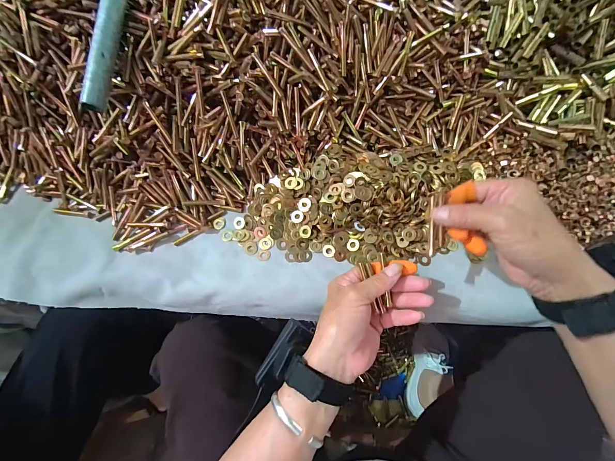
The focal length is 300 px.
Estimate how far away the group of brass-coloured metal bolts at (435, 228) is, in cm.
28.9
